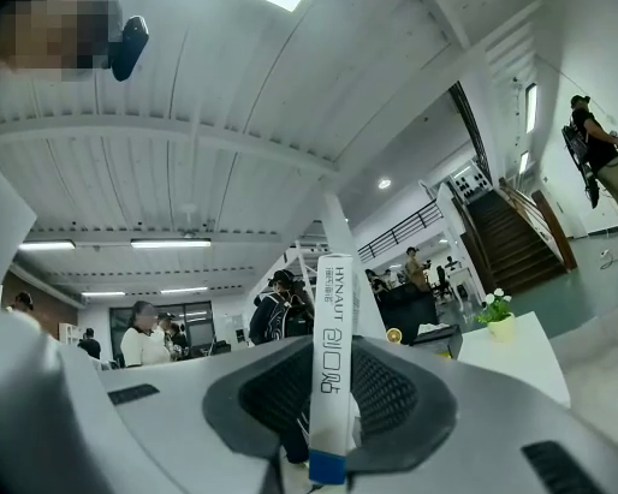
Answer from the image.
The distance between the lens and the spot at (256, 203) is 2.78 m.
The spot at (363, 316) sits 1.89 m from the camera.
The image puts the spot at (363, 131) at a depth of 1.90 m.
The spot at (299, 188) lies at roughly 2.69 m from the camera.
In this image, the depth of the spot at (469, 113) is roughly 2.25 m.
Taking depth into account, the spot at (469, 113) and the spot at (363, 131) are 2.75 m apart.
